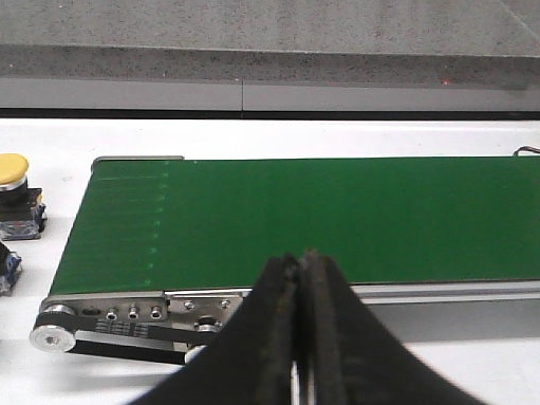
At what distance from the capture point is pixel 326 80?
0.613 metres

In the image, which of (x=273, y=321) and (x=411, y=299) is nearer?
(x=273, y=321)

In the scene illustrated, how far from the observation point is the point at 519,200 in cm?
43.9

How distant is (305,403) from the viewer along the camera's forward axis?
94mm

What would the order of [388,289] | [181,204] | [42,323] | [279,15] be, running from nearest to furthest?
[42,323]
[388,289]
[181,204]
[279,15]

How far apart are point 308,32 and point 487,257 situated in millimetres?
365

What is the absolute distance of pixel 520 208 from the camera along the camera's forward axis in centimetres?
43.0

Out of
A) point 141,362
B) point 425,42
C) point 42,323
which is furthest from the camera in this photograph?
point 425,42

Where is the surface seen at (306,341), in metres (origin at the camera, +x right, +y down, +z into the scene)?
(0.007, 0.027, 0.103)

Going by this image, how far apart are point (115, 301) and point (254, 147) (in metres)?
0.293

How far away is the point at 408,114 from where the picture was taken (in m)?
0.664

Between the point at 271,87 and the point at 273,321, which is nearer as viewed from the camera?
the point at 273,321

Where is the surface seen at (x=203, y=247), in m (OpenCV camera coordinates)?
(-0.049, 0.034, 0.391)

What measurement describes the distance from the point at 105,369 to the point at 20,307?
9.6cm

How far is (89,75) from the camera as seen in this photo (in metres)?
0.601

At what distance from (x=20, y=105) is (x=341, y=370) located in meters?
0.660

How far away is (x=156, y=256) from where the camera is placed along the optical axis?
384mm

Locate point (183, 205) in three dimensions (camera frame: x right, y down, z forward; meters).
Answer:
(-0.070, 0.002, 0.427)

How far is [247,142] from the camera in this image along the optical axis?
2.014 feet

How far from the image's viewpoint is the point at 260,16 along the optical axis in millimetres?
658

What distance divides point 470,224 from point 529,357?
0.111 m

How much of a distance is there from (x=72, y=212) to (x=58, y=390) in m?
0.188

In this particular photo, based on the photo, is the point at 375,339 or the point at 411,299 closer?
the point at 375,339
